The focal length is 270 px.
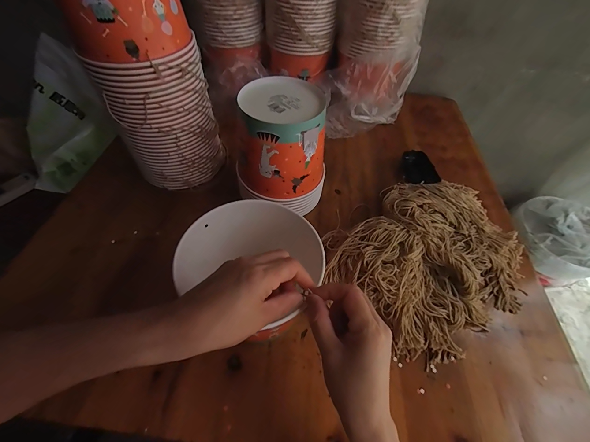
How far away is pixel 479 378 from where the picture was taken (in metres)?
0.366

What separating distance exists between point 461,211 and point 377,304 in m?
0.222

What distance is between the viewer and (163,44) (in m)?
0.344

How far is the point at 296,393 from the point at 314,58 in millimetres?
671

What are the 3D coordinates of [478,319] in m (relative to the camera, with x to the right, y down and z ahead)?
(0.268, 0.144, 0.392)

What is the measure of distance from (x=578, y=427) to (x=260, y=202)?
0.484 m

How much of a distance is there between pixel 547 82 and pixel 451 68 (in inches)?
10.45

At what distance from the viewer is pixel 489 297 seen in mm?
425

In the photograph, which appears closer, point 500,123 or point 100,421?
point 100,421

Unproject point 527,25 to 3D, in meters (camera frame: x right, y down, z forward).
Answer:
(0.553, -0.467, 0.640)

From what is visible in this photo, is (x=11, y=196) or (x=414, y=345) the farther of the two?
(x=11, y=196)

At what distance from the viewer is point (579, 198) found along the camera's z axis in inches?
40.46

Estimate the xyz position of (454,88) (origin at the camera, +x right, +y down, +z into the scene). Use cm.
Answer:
(45.4, -37.7, 76.4)

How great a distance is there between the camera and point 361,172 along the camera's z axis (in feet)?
1.908

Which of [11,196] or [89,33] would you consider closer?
[89,33]

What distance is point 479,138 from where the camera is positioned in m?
0.862

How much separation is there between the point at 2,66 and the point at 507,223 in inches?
64.90

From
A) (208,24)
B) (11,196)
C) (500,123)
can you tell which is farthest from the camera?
(500,123)

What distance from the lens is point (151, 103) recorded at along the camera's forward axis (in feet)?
1.264

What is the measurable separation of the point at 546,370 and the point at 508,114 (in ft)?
2.443

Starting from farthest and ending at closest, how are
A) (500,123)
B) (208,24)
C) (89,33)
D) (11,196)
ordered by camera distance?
(500,123) > (11,196) > (208,24) > (89,33)

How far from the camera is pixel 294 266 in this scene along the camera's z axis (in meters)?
0.251

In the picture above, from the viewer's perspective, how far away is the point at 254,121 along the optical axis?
1.222ft
